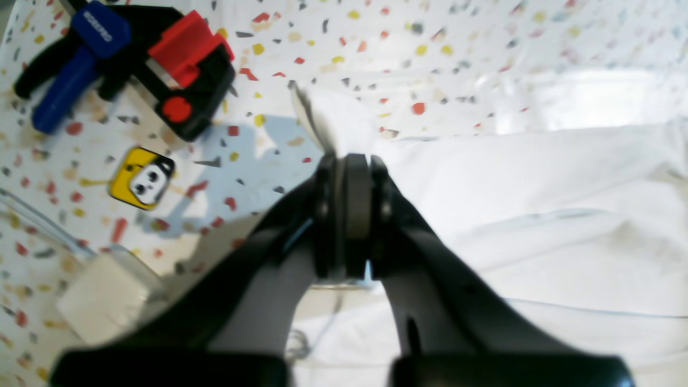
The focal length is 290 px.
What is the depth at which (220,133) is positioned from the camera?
0.859ft

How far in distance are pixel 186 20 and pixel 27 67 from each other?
0.163 m

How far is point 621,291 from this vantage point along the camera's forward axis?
25.6 cm

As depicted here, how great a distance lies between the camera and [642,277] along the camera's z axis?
0.849 feet

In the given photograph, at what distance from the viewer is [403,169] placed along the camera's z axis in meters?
0.262

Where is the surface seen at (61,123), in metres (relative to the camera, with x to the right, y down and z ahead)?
(-0.256, -0.065, 0.255)

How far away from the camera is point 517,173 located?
0.265 metres

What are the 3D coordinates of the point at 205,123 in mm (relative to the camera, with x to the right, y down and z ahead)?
(-122, -62, 246)

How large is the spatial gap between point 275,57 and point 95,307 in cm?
24.8

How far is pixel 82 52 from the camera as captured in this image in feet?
0.777

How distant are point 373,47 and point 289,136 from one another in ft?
0.385

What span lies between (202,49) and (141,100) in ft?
0.248

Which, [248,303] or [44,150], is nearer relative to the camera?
[248,303]

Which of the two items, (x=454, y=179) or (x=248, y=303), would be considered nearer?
(x=248, y=303)

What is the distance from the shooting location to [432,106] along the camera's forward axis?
0.896 feet

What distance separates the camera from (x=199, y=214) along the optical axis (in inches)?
9.93

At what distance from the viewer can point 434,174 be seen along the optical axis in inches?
10.35

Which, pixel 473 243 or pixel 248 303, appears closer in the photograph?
pixel 248 303

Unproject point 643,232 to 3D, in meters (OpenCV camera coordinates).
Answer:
(0.271, 0.033, 0.265)

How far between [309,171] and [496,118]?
0.181 metres

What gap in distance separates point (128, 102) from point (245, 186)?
131mm
